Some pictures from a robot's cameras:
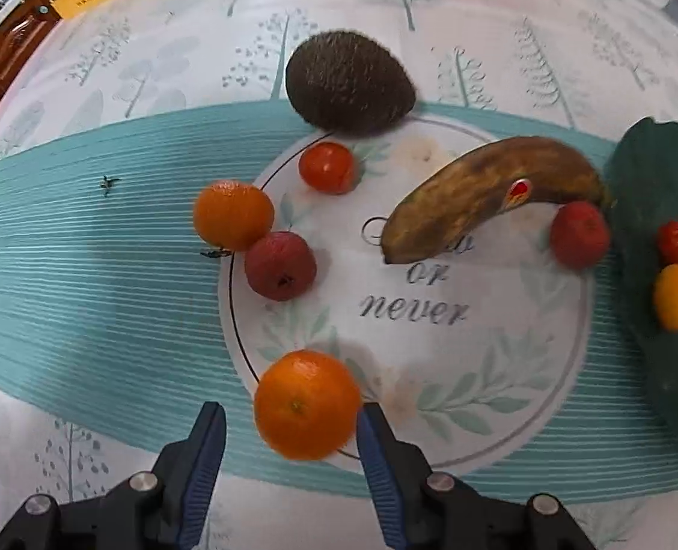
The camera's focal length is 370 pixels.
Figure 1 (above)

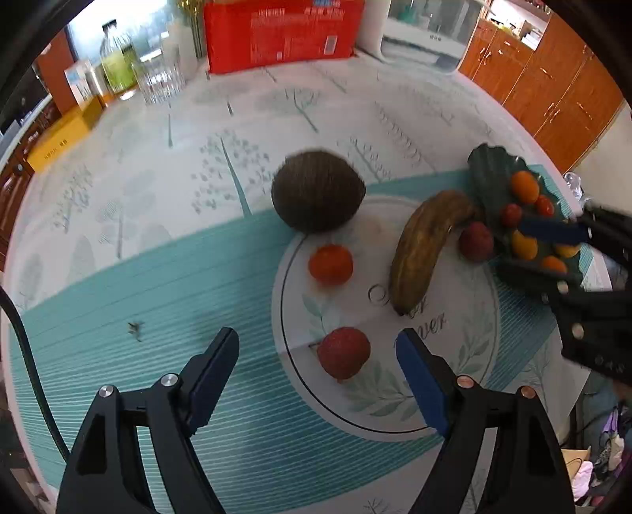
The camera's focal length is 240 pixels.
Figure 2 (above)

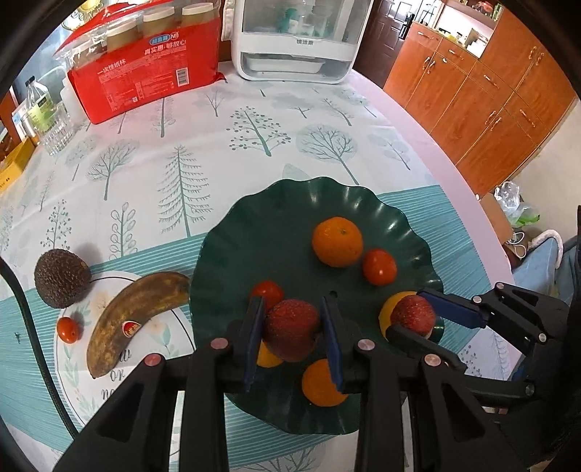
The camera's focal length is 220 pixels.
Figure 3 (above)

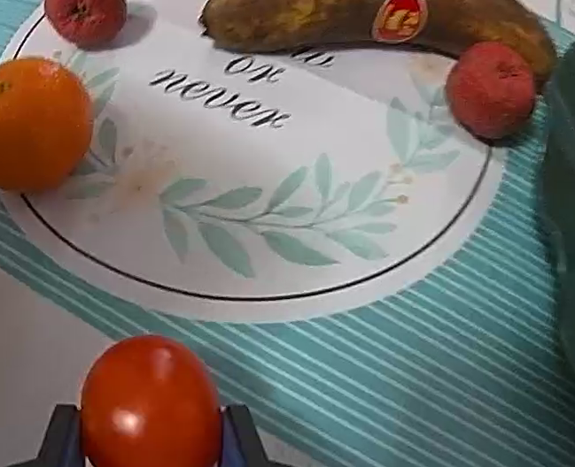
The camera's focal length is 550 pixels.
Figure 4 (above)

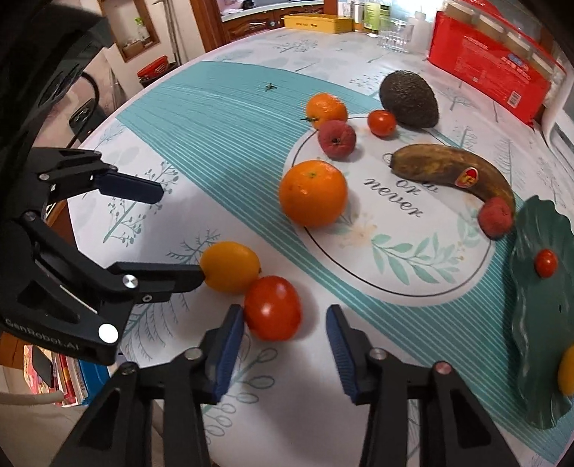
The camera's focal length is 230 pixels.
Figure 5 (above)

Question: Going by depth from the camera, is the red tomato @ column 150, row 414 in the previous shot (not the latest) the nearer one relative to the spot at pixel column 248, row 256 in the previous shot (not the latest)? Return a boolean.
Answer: true

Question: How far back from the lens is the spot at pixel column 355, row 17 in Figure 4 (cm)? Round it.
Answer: 19

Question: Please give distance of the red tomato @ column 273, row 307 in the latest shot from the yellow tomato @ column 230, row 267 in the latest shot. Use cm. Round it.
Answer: 3

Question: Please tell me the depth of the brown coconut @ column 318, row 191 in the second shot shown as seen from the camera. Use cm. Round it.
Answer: 14

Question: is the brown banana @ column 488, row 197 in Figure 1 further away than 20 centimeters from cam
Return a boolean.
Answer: false

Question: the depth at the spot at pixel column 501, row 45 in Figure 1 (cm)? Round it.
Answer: 23

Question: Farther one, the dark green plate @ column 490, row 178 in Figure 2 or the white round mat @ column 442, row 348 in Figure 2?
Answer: dark green plate

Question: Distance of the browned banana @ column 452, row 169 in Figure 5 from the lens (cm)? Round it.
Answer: 15

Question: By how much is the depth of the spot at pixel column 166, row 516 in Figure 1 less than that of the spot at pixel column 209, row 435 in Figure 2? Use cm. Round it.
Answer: 7

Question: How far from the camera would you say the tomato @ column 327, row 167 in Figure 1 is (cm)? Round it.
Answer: 18

